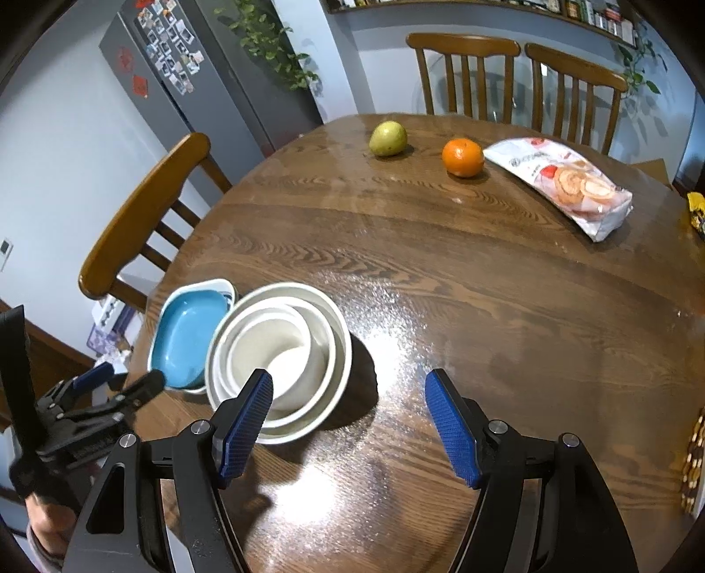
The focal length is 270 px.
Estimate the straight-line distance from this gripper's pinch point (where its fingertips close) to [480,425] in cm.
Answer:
6.8

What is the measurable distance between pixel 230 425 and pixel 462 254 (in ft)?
0.906

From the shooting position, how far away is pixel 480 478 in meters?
0.059

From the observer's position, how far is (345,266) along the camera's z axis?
12.30 inches

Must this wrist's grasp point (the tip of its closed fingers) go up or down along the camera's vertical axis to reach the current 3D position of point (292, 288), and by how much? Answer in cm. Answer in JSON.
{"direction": "up", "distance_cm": 4.9}

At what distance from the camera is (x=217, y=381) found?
21.3 cm

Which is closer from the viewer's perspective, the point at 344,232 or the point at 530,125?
the point at 344,232

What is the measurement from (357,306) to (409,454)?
0.504 feet

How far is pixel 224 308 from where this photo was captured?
0.297 meters

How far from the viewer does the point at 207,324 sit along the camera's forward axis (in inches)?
12.18

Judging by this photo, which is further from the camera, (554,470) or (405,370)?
(405,370)

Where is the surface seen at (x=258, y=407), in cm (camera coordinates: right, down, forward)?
(-3.6, 4.2, 9.7)

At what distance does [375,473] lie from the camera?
198 millimetres

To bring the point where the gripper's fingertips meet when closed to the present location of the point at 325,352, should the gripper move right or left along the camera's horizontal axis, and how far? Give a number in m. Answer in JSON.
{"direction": "left", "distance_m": 0.020}

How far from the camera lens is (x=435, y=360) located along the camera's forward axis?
23.3 centimetres

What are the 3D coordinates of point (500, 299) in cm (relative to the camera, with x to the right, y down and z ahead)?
(15.0, -0.2, 24.2)

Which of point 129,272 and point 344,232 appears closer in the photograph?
point 344,232

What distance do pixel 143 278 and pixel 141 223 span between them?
1.338 meters

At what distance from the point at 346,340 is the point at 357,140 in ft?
1.387

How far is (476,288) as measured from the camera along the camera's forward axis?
25.6 centimetres

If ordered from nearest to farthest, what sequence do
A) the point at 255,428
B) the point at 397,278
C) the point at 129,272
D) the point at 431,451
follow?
the point at 255,428 → the point at 431,451 → the point at 397,278 → the point at 129,272

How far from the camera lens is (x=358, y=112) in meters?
1.133

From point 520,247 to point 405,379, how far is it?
19.7 cm

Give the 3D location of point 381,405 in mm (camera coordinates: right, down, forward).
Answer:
(28, 91, 227)

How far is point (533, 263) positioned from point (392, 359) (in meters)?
0.189

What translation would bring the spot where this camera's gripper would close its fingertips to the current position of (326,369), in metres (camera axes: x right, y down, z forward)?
(-0.019, 0.016, 0.076)

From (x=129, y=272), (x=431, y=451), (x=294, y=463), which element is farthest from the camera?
(x=129, y=272)
